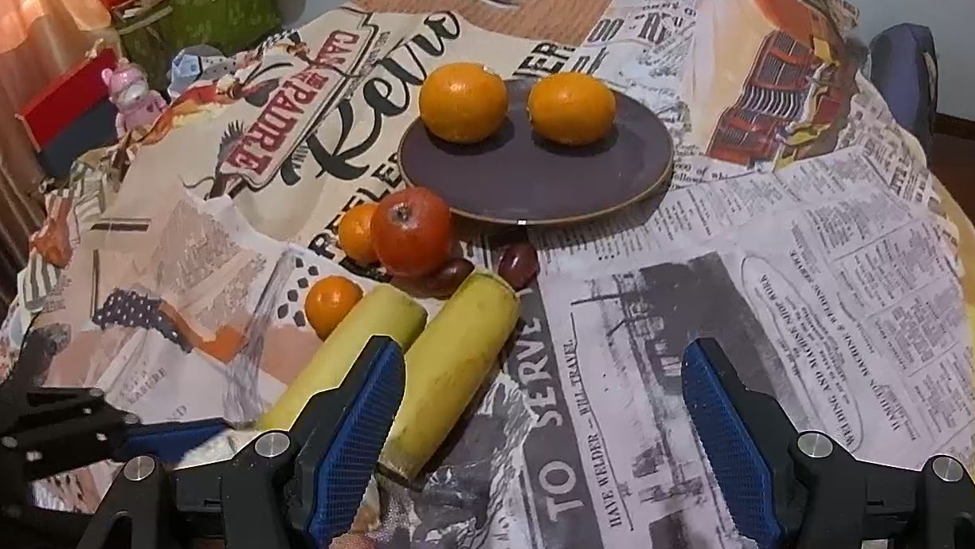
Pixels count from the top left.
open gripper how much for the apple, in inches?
The width of the apple is 1.9 in.
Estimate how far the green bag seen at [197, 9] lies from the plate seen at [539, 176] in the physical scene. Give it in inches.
The direct distance between the plate and the green bag works out to 56.6 in.
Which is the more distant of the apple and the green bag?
For the apple versus the green bag, the deeper object is the green bag.
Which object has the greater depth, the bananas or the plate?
Of the bananas and the plate, the more distant from the viewpoint is the plate.
